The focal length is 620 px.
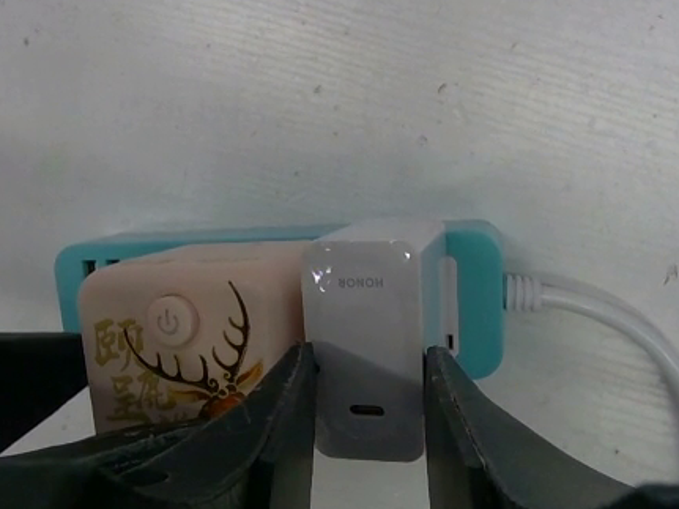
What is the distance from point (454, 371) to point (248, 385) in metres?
0.053

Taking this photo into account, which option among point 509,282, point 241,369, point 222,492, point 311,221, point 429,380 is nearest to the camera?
point 222,492

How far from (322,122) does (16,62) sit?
4.96 inches

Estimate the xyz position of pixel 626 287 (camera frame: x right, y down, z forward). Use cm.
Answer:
(10.0, 1.1, 20.9)

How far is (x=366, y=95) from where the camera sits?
0.221 m

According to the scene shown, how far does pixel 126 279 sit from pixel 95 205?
0.112 meters

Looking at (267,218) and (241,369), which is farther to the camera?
(267,218)

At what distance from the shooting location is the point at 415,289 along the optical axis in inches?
5.46

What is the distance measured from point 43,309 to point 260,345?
0.160 m

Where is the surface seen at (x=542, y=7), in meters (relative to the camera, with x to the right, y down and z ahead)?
(0.067, -0.081, 0.203)

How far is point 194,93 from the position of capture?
9.31 inches

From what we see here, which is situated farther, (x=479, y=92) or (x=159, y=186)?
(x=159, y=186)

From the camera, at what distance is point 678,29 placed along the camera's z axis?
19.4 centimetres

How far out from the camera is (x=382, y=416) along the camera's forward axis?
0.144 m

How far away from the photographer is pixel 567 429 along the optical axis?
0.221 m

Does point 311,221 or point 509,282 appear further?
point 311,221

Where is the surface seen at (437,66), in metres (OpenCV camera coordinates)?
(0.034, -0.064, 0.214)

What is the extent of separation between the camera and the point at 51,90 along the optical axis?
0.250 metres

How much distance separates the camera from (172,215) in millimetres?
246

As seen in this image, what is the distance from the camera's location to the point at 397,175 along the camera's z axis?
0.223 m

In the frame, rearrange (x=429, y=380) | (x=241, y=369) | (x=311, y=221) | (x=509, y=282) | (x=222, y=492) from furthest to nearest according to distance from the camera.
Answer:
(x=311, y=221) > (x=509, y=282) > (x=241, y=369) > (x=429, y=380) > (x=222, y=492)

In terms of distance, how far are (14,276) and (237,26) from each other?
5.55 inches
